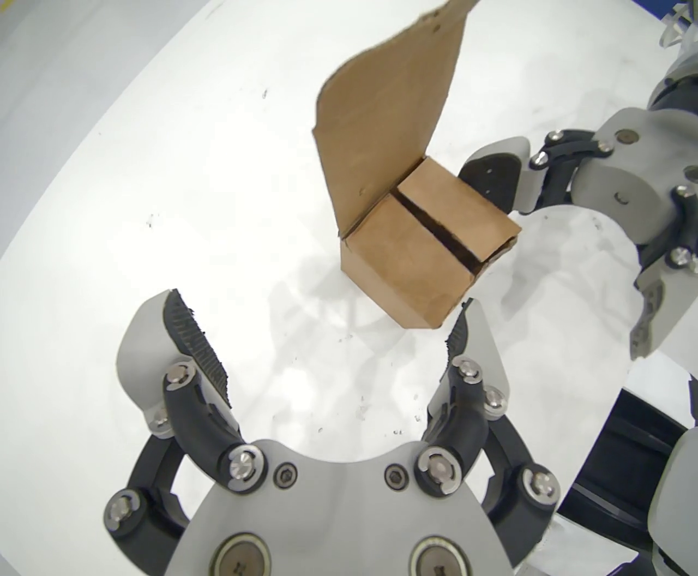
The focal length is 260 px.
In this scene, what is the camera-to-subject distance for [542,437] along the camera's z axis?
0.218 m

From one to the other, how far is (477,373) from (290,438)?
0.189 m

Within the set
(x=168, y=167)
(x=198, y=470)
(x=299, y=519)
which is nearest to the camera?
(x=299, y=519)

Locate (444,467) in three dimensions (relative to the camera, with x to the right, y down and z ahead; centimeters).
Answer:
(2.3, 3.8, 5.6)

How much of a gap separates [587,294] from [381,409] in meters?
0.219

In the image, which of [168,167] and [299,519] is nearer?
[299,519]

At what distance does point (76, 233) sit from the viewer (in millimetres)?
248

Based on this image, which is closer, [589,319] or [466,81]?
[589,319]

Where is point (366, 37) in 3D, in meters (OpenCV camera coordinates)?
(0.030, -0.282, 0.272)

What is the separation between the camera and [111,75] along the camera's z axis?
1.045 metres

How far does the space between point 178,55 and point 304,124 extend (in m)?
0.177

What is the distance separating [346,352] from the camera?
23.0 centimetres

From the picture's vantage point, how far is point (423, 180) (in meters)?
0.161

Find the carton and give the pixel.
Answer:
[414, 273]

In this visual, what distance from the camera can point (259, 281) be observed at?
23.9 centimetres

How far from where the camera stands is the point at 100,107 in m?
1.025

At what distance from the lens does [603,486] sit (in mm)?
478

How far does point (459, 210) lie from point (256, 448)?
160 millimetres
